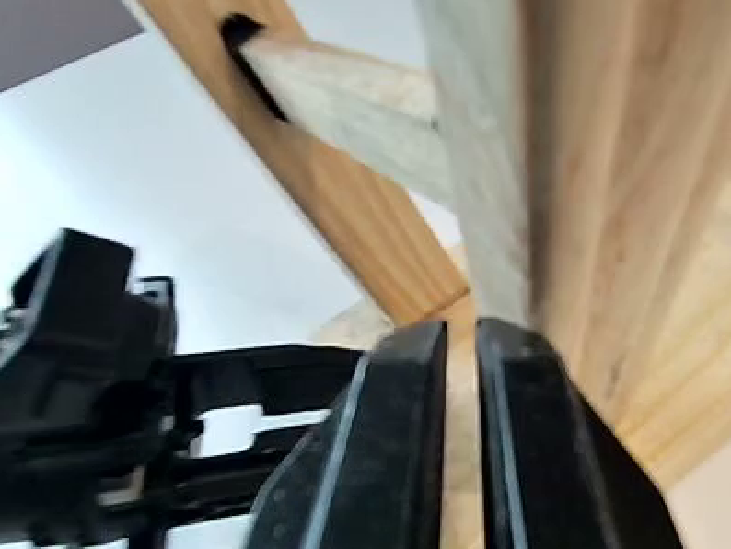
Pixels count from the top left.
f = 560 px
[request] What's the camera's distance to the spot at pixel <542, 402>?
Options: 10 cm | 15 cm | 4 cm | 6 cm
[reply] 6 cm
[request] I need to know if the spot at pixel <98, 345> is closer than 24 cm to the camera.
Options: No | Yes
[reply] Yes
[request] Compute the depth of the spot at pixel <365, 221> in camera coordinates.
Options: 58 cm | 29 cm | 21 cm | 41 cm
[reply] 21 cm
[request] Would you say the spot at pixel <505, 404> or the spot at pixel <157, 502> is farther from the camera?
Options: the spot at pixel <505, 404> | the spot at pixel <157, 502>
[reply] the spot at pixel <157, 502>
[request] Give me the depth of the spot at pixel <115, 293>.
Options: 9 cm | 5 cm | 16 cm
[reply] 16 cm
